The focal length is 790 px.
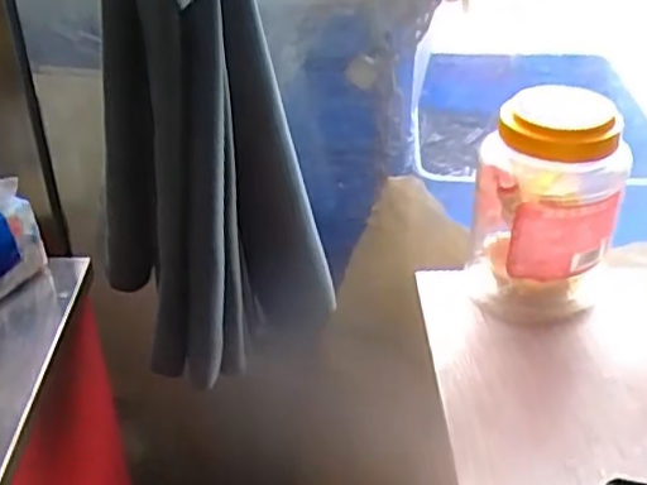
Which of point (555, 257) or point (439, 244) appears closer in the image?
point (555, 257)

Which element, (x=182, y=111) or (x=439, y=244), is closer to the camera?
(x=182, y=111)

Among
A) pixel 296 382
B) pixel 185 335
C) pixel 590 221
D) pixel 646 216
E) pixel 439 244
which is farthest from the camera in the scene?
pixel 296 382

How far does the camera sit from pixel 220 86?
636mm

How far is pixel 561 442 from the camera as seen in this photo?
549 mm

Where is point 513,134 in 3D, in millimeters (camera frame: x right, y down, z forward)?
(143, -82, 606)

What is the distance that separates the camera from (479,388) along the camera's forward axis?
0.606 meters

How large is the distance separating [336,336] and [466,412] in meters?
0.630

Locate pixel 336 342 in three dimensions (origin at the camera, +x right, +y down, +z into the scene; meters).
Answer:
(0.020, 0.154, 1.212)

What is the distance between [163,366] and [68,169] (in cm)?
28.6

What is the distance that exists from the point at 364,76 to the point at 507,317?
50.9 cm

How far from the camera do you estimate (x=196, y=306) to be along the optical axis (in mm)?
730

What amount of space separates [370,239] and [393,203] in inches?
2.71

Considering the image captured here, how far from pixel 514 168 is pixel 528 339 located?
5.47 inches

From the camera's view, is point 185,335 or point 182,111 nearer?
point 182,111

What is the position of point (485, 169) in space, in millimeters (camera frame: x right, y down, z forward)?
(126, -56, 621)

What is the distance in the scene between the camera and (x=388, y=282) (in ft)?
3.640

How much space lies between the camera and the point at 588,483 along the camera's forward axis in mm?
516

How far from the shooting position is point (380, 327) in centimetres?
115.3

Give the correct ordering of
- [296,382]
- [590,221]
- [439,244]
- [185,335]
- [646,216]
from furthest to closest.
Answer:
1. [296,382]
2. [646,216]
3. [439,244]
4. [185,335]
5. [590,221]

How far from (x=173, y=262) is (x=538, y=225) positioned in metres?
0.330

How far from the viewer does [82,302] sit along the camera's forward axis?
0.879 meters

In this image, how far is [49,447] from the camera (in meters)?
0.901
